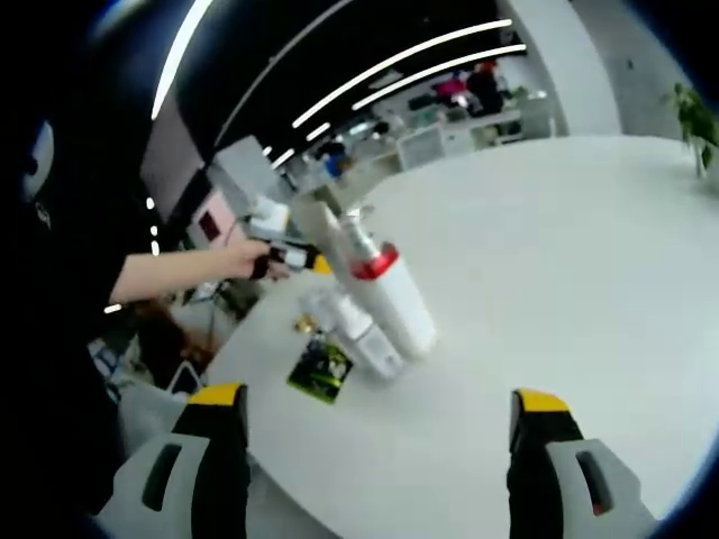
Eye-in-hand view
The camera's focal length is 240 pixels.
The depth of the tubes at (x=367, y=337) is 206 millimeters.
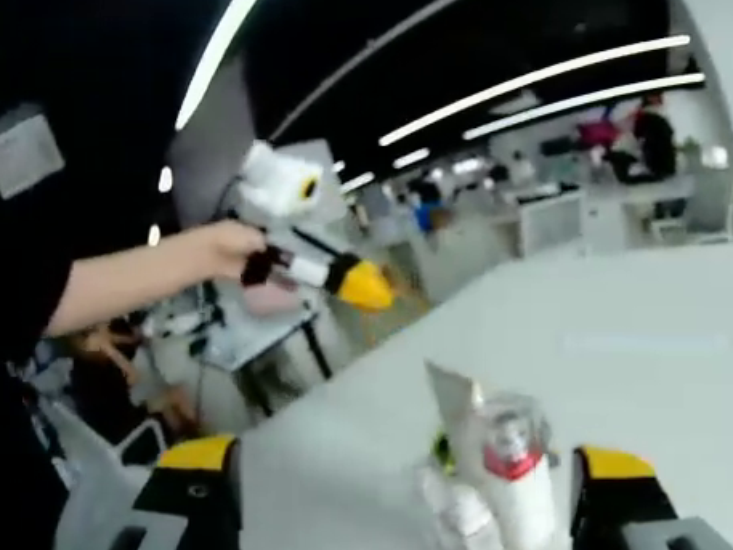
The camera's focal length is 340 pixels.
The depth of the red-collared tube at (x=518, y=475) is 181 millimeters.
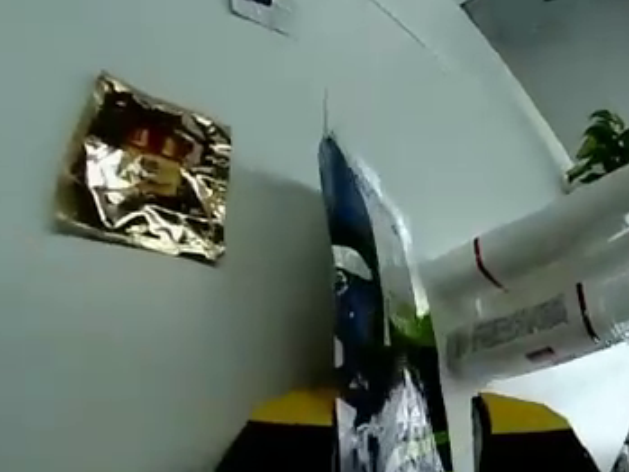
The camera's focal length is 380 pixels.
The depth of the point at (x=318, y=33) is 249 millimeters.
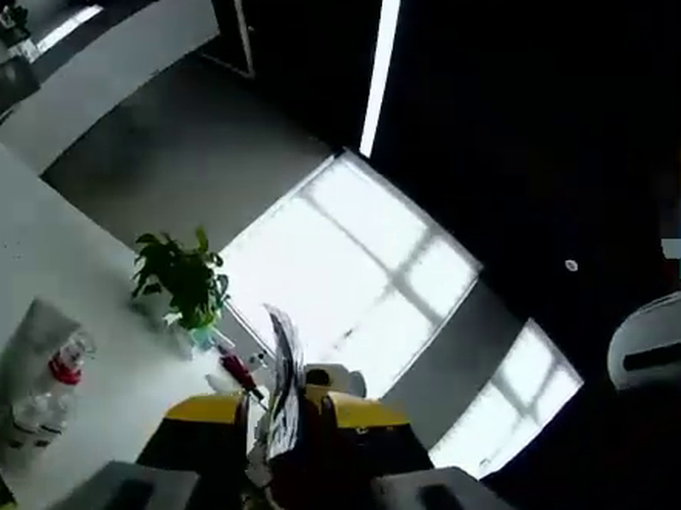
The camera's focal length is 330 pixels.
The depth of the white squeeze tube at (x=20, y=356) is 167 millimeters.
